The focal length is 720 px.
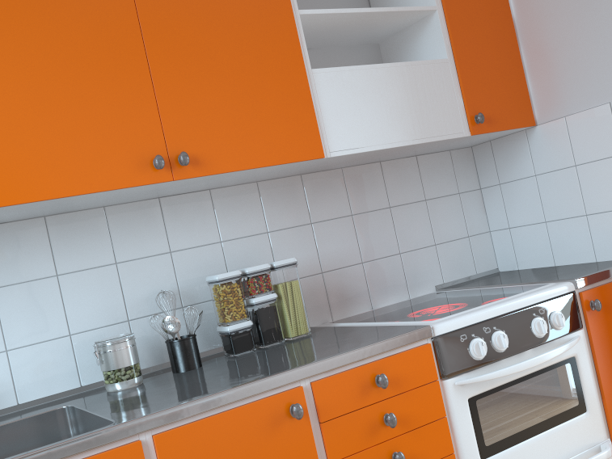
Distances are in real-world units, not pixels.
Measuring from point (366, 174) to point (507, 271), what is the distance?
765 mm

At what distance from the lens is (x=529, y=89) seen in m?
2.81

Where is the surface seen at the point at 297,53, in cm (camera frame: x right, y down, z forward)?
(-3, -55, 227)

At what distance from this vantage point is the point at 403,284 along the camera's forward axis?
2.83 m

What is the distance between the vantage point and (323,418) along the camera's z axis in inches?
70.7

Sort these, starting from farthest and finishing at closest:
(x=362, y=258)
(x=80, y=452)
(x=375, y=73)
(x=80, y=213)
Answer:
1. (x=362, y=258)
2. (x=375, y=73)
3. (x=80, y=213)
4. (x=80, y=452)

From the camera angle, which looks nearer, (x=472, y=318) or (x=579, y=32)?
(x=472, y=318)

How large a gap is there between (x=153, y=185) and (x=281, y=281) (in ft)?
1.80

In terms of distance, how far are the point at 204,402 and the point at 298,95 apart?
3.43 feet

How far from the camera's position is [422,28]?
2.70 m

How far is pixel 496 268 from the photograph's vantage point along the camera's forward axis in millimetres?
3093

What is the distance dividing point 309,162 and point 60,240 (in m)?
0.81

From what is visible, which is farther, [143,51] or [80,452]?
[143,51]

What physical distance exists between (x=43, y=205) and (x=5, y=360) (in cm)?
49

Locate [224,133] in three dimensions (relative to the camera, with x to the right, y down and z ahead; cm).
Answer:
(-24, -28, 210)

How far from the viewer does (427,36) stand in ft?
8.81

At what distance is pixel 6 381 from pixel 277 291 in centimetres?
86

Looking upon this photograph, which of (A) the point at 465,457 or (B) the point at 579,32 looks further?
(B) the point at 579,32

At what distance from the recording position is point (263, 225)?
254 cm

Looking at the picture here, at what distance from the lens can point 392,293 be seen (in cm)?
279

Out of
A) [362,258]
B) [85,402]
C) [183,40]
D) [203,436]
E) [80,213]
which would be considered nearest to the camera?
[203,436]

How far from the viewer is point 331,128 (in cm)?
232

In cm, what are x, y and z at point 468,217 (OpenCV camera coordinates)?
(68, -5, 305)
